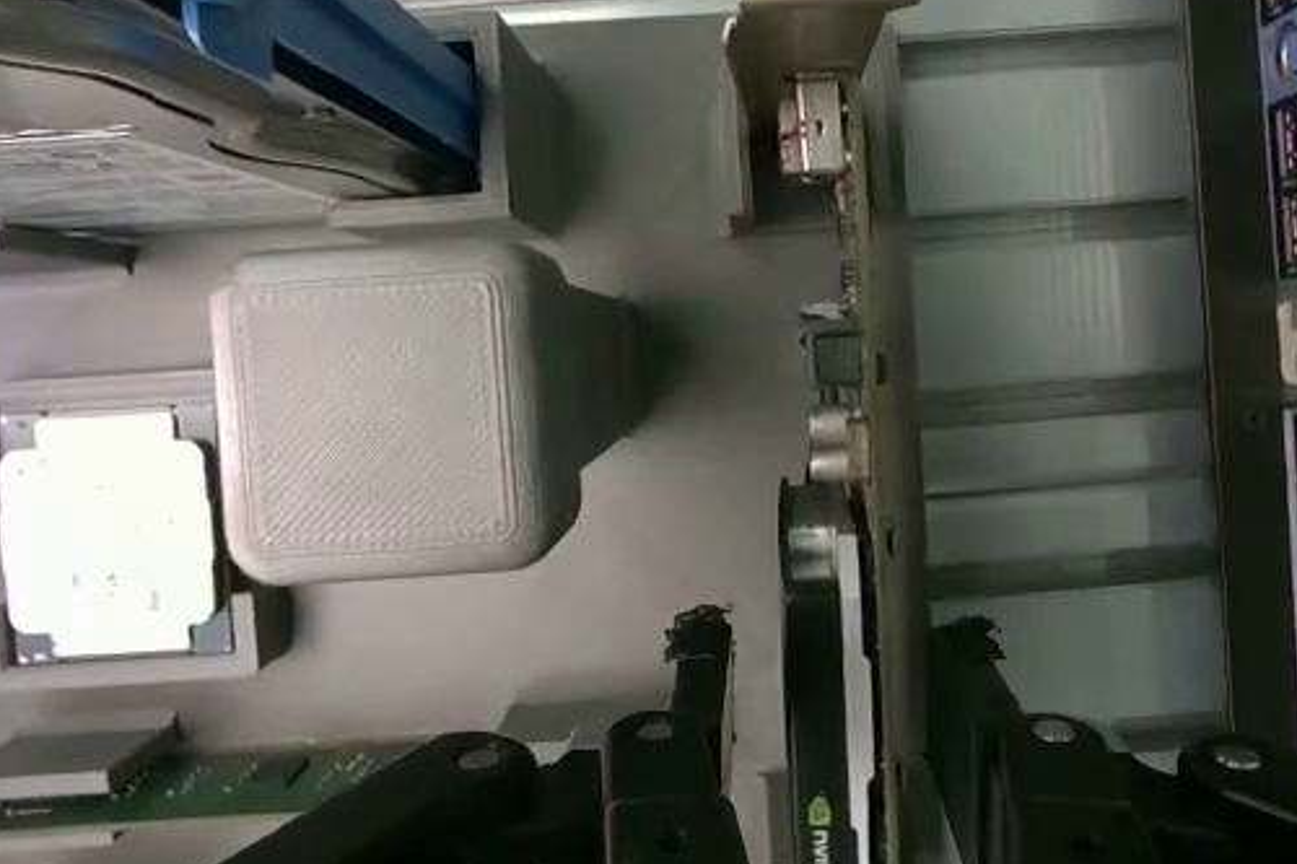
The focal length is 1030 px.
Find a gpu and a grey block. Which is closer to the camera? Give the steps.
Gpu: at (859, 364), depth ≈ 15.1 cm
Grey block: at (390, 419), depth ≈ 8.5 cm
Compare the depths: 8.5 < 15.1
Closer to the camera: grey block
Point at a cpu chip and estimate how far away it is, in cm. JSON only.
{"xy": [99, 540], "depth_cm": 20.7}
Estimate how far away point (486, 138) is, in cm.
18.5
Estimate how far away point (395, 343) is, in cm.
8.5
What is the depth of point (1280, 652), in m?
0.219
